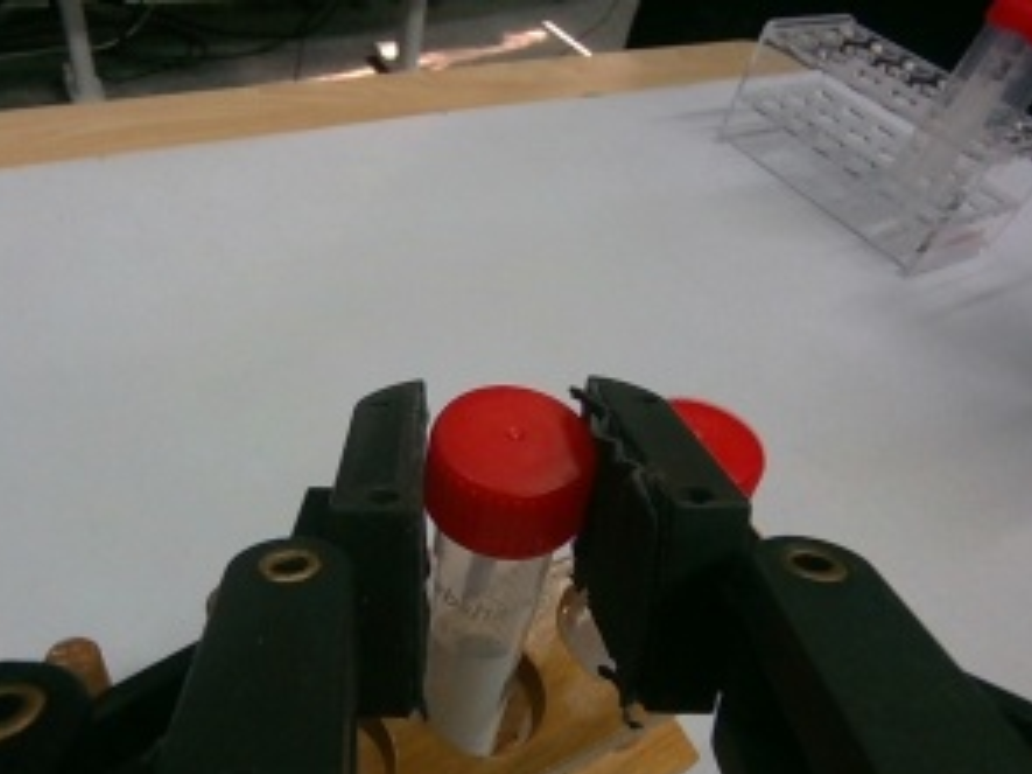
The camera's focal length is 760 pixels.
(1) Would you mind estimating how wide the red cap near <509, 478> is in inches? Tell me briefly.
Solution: The width across the red cap near <509, 478> works out to 0.7 inches.
